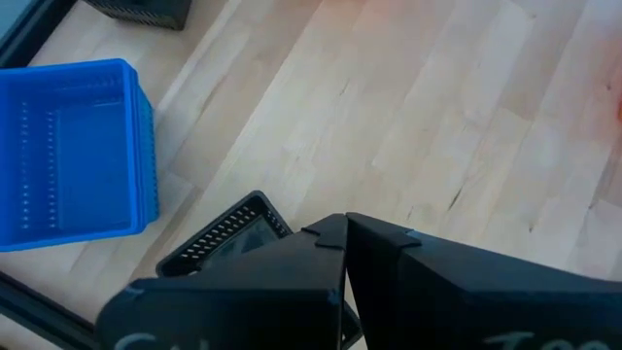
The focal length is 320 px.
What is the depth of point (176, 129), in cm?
33.4
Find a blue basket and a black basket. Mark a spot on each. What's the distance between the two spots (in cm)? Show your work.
Blue basket: pixel (79, 183), depth ~ 30.7 cm
Black basket: pixel (251, 219), depth ~ 31.1 cm
Difference across the image ~ 17.3 cm
Depth difference = 31.1 - 30.7 = 0.4 cm
Total distance = sqrt(difference across the image**2 + depth difference**2) = sqrt(17.3**2 + 0.4**2) = 17.3 cm
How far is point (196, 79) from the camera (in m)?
0.34
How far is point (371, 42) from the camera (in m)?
0.37
